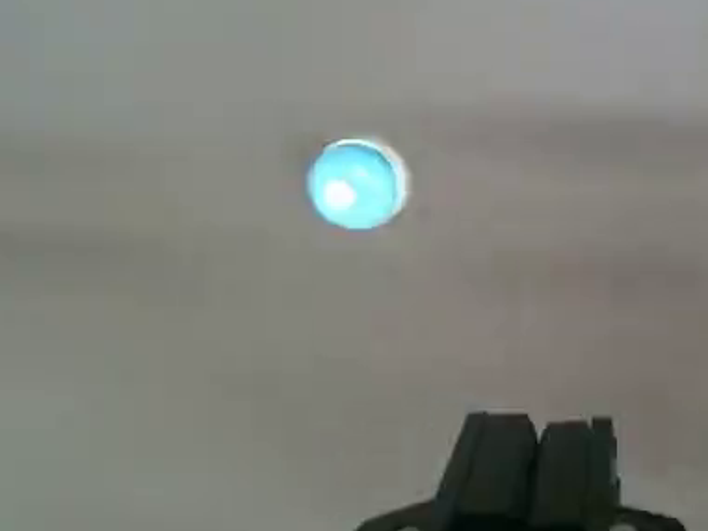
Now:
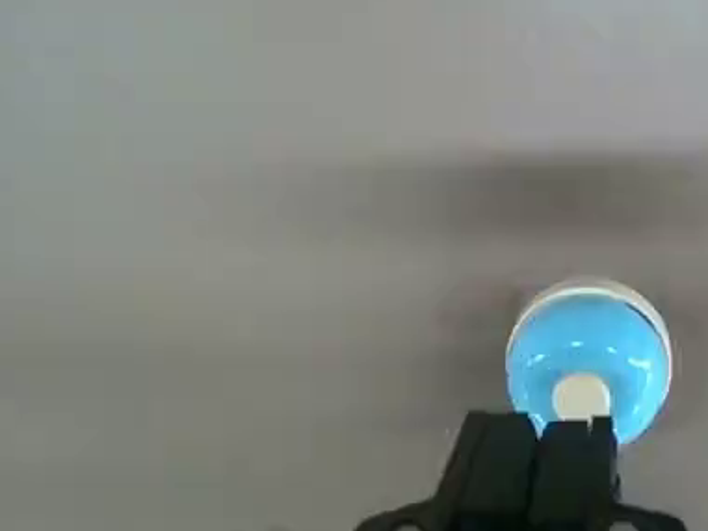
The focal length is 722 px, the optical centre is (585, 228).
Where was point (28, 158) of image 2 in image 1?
[51, 50]
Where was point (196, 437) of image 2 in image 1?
[148, 217]
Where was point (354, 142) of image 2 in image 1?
[231, 51]
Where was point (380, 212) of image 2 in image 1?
[246, 92]
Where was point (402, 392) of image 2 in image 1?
[262, 196]
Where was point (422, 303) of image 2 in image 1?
[271, 145]
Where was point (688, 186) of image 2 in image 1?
[412, 85]
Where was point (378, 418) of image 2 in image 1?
[249, 210]
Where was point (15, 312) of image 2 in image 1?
[45, 139]
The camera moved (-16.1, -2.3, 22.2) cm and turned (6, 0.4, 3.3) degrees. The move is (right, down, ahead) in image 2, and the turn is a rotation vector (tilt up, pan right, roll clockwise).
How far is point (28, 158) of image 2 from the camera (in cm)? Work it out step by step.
Match in image 1: (51, 50)
Lens distortion: too large to triangulate
Estimated depth ≈ 27.7 cm
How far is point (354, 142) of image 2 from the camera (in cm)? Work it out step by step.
Match in image 1: (231, 51)
Lens distortion: small
With the camera's turn undone = (231, 51) rotated by (-6, -0.4, -3.3) degrees = (224, 149)
Shift in x = 224 - 354 = -130 px
Pixels from centre = 224 - 585 = -361 px
Depth = (focal length × move right - pixels from centre × move ahead) / shift = (722 × (-16.1) - (-361) × 22.2) / (-130) = (-11624.2 - (-8014.2)) / (-130) = -3610 / (-130) = 27.8 cm
